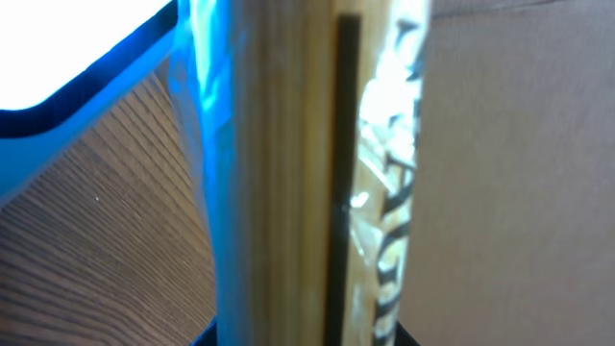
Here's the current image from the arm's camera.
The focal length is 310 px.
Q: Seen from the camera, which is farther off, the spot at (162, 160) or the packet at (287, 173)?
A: spot at (162, 160)
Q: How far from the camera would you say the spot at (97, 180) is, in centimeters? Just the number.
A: 16.1
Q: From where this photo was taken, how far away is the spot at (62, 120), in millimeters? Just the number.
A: 80
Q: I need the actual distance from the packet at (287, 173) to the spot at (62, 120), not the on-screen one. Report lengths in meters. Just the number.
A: 0.064
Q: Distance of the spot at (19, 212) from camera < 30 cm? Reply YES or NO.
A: YES
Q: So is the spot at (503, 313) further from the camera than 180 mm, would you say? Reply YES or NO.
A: YES
